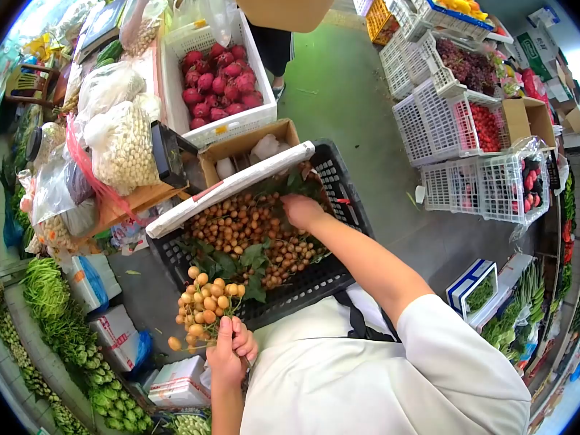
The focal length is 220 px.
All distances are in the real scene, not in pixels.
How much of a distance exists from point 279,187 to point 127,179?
437mm

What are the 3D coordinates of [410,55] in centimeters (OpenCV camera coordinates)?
(79.5, -108.4, 102.8)

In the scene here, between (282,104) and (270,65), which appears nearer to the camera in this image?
(270,65)

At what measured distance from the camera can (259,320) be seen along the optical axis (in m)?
0.513

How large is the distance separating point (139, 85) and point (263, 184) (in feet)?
1.836

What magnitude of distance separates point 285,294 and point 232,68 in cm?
92.6

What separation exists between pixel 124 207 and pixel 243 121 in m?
0.471

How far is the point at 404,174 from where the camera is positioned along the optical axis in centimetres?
145.0

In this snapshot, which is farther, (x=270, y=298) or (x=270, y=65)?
(x=270, y=65)

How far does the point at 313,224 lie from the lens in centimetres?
53.4

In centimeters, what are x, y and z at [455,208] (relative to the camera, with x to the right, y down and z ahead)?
(104.5, -5.9, 113.1)

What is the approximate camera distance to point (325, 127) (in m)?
1.363

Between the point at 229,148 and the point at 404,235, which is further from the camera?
the point at 404,235

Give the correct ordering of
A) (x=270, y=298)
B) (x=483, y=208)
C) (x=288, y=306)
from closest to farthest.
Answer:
(x=288, y=306)
(x=270, y=298)
(x=483, y=208)

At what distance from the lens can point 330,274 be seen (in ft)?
1.913

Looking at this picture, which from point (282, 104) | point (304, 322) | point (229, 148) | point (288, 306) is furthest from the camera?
point (282, 104)

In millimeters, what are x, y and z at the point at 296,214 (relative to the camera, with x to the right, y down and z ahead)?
(17, -7, 561)

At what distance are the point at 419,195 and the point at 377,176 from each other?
1.152 feet

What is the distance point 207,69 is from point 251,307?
101.4cm

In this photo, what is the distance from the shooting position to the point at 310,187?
2.315ft

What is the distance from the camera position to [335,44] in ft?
4.397

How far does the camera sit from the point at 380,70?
138.6 centimetres

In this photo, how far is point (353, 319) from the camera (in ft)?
1.097
